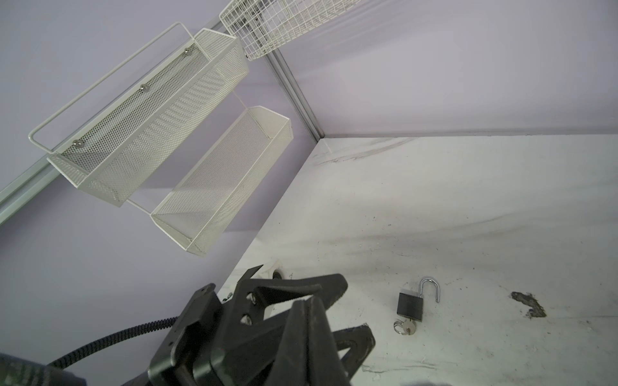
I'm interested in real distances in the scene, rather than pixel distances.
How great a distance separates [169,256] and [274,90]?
0.494 metres

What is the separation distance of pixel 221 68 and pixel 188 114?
0.314ft

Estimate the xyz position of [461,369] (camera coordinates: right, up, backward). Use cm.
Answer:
(18.3, -20.2, -25.5)

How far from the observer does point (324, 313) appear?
0.269 ft

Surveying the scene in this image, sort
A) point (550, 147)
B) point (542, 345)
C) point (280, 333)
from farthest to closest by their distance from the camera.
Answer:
1. point (550, 147)
2. point (542, 345)
3. point (280, 333)

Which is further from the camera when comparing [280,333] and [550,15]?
[550,15]

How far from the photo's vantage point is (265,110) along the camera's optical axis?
20.12 inches

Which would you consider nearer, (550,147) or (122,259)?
(550,147)

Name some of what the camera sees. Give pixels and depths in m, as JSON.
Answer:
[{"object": "key", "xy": [409, 329], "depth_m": 0.303}, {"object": "black padlock", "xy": [410, 306], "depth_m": 0.309}, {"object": "table", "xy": [468, 206], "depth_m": 0.359}]

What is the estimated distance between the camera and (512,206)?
0.327 m

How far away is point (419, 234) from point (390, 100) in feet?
1.005

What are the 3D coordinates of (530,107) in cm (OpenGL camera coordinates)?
(38.3, 12.6, -36.7)

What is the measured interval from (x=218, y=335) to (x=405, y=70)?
0.513m

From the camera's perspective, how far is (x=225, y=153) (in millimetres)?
530

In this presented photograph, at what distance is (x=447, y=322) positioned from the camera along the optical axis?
287mm

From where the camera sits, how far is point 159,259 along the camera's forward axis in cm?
49.5

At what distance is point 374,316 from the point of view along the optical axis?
33.6cm

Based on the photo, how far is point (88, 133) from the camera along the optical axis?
371 millimetres
